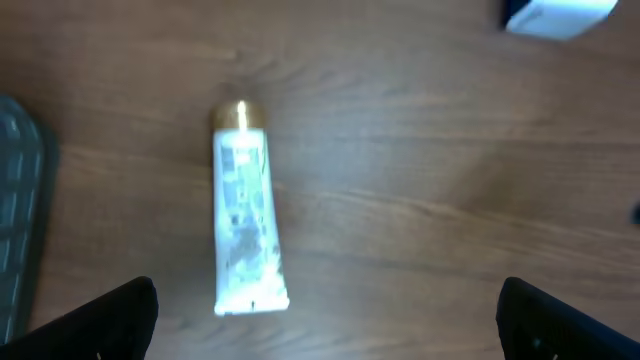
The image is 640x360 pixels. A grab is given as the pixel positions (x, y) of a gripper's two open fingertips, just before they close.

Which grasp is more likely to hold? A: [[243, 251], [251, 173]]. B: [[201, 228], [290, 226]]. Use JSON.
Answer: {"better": "B", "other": "too_narrow"}

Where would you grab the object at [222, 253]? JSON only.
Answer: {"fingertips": [[206, 213], [286, 212]]}

